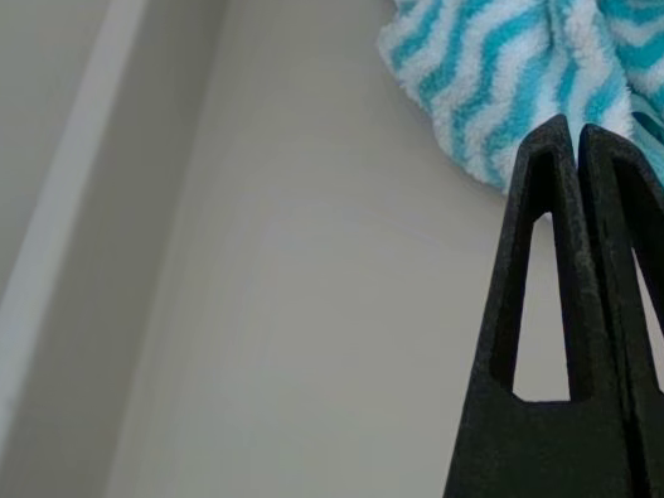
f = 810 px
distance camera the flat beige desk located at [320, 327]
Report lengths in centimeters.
about 30.1 centimeters
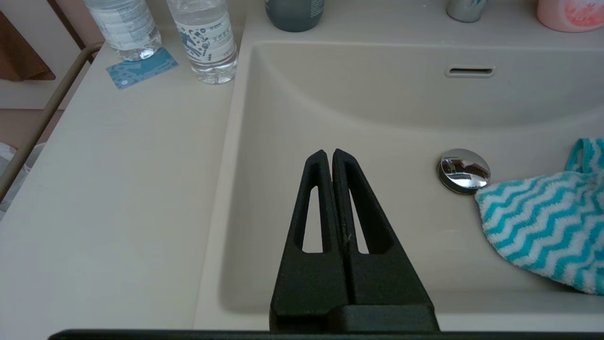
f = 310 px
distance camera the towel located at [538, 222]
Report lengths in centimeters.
about 36.3 centimeters
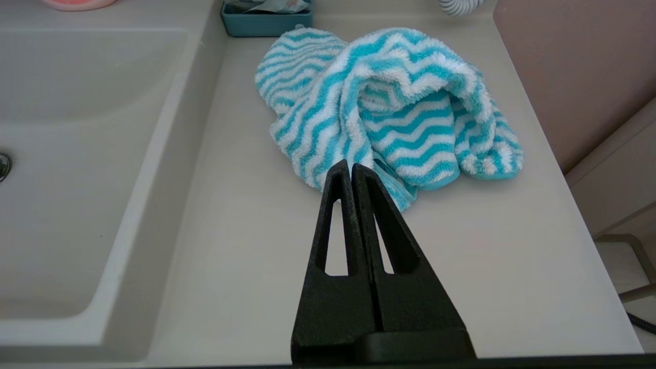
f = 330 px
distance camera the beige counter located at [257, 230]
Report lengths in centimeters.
about 29.6 centimeters
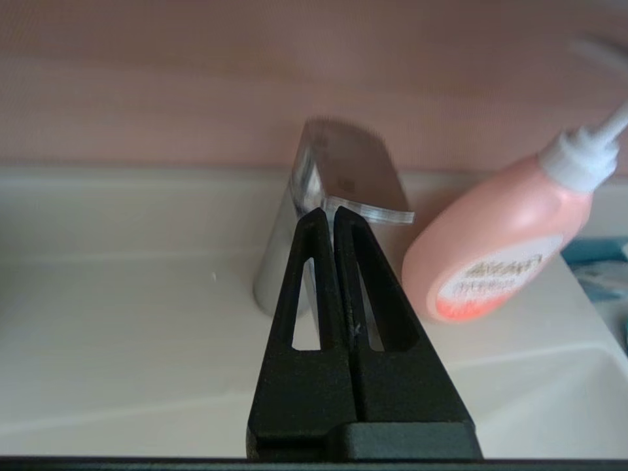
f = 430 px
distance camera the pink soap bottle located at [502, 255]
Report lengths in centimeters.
about 27.0 centimeters
